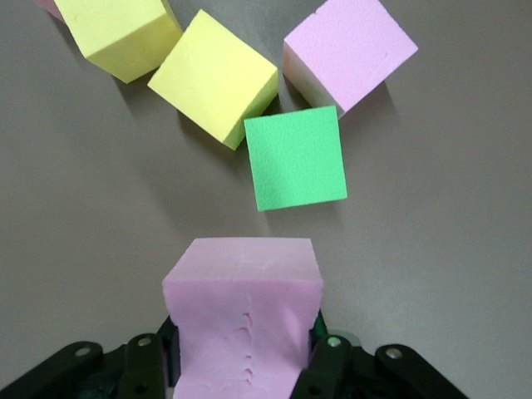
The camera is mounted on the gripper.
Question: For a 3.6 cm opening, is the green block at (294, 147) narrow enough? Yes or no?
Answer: no

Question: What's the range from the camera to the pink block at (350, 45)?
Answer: 20.1 cm

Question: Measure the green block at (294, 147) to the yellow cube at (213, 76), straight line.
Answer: 6.9 cm

